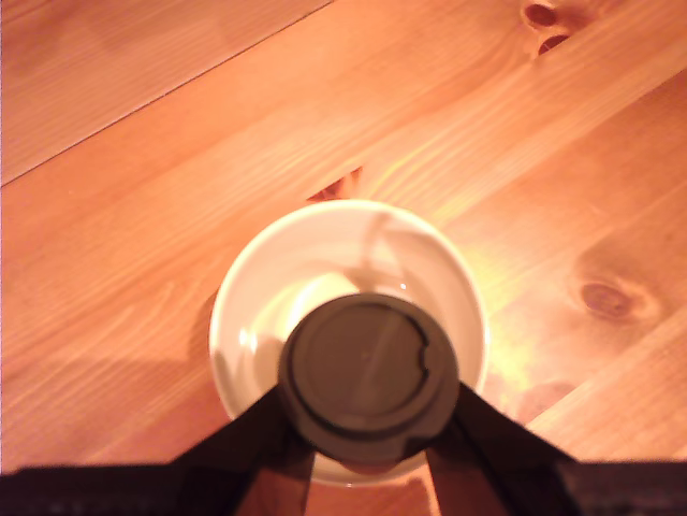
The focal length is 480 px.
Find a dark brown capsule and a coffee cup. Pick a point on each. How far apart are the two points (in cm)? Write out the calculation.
Dark brown capsule: pixel (367, 376), depth ≈ 8.8 cm
Coffee cup: pixel (349, 339), depth ≈ 9.2 cm
Offset in the image plane ≈ 0.7 cm
Depth offset = 9.2 − 8.8 = 0.4 cm
Straight-line distance = √(offset in the image plane² + depth offset²) = √(0.7² + 0.4²) = 0.8 cm
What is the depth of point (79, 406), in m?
0.212
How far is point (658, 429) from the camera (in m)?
0.215
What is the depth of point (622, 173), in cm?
24.1
